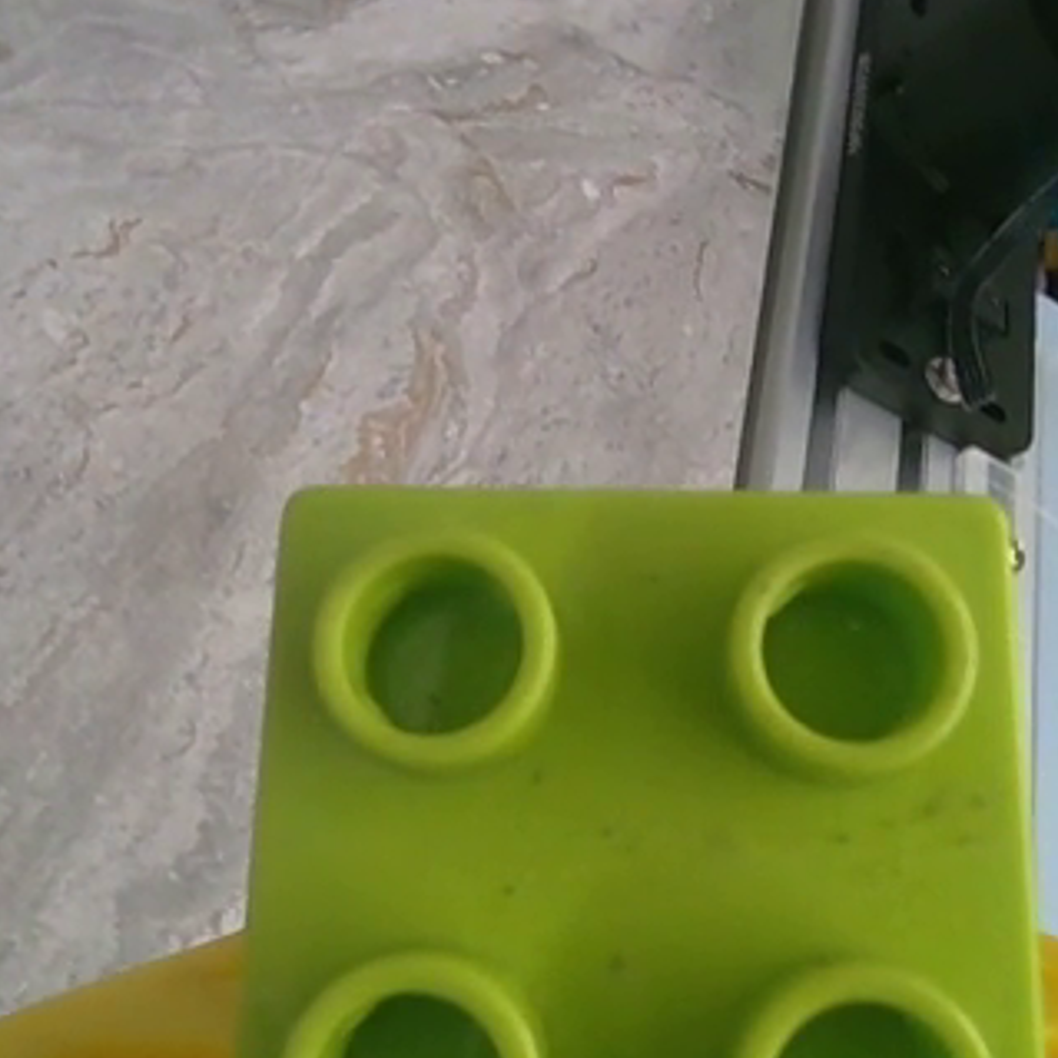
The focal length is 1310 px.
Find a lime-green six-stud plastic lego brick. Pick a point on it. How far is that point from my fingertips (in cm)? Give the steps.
Where the fingertips would meet: pixel (628, 976), depth ≈ 9.3 cm
Lime-green six-stud plastic lego brick: pixel (641, 980), depth ≈ 4.9 cm
Ahead = object depth - fingertip depth = 4.9 - 9.3 = -4.4 cm
Right of the fingertips ≈ 0.0 cm
Down from the fingertips ≈ -1.7 cm
Straight-line distance = √(ahead² + right² + down²) = √((-4.4)² + 0.0² + (-1.7)²) = 4.7 cm
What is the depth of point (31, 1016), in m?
0.07
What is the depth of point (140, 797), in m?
0.22
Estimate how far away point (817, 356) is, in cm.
34.8
